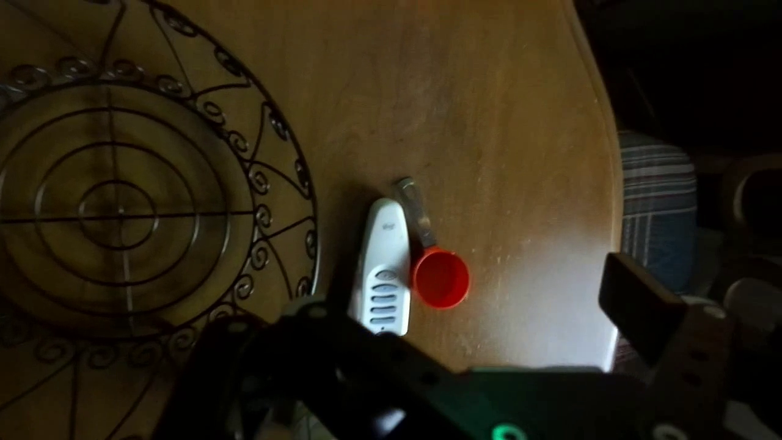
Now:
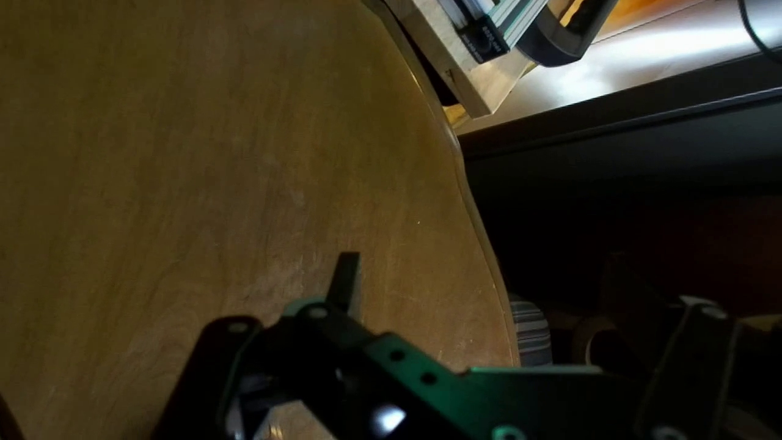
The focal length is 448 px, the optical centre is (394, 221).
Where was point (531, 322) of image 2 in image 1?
[673, 166]
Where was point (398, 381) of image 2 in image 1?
on the gripper
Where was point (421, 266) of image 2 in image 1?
[526, 83]
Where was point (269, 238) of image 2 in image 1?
[406, 63]
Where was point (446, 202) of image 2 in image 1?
[550, 26]
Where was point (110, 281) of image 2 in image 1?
[313, 93]
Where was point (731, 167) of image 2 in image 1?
out of view
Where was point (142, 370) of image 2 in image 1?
[337, 150]
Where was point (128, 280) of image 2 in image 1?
[323, 93]
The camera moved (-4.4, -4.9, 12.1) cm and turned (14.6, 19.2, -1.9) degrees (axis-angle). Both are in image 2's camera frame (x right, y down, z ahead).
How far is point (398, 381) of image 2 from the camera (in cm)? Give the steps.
Same point in image 1: it moves with the camera, so can't triangulate
Estimated depth: about 8.3 cm
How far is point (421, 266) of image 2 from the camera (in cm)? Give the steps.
Same point in image 1: (526, 83)
Lens distortion: small
With the camera's turn undone = (526, 83) rotated by (-14.6, -19.2, 1.9) degrees = (372, 207)
Parallax in y = 207 - 266 = -59 px
Pixels from centre = 207 - 221 = -14 px
Depth = (focal length * move down - pixels from centre * move ahead) / parallax = (448 * (-4.9) - (-14) * 12.1) / (-59) = (-2195.2 - (-169.4)) / (-59) = -2025.8 / (-59) = 34.3 cm
